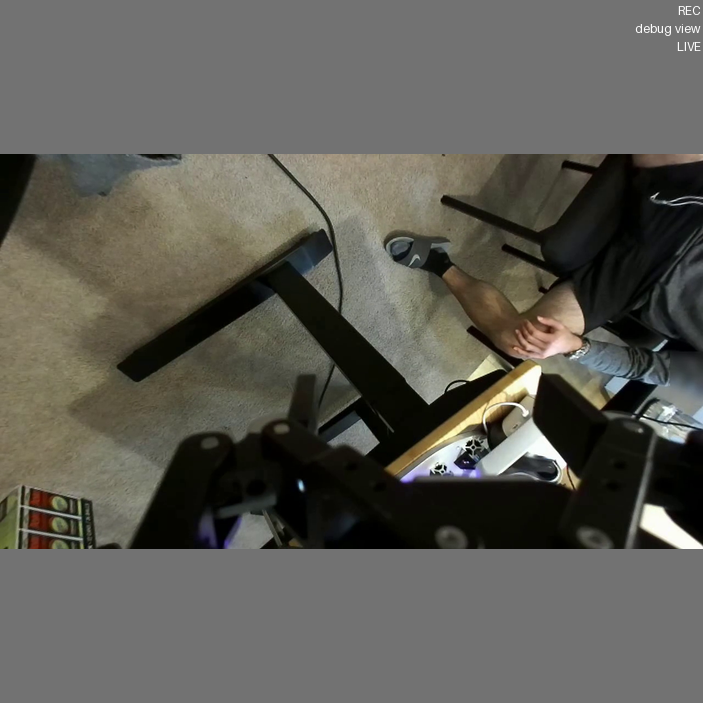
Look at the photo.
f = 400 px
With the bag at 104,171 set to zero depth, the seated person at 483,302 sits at 84.2 centimetres.
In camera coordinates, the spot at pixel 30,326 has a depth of 95.3 centimetres.
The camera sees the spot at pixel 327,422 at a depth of 171.1 centimetres.
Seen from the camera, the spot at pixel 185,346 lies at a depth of 111.5 centimetres.
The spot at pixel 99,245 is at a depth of 93.1 centimetres.
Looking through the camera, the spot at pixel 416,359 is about 180.3 centimetres away.
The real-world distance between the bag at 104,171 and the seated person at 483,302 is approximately 106.6 centimetres.
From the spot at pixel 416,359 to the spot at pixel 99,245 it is 126.0 centimetres.
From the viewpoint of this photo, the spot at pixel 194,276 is 108.3 centimetres away.
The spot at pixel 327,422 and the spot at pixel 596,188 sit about 123.1 centimetres from each other.
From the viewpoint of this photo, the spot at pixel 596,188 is 103.8 centimetres away.
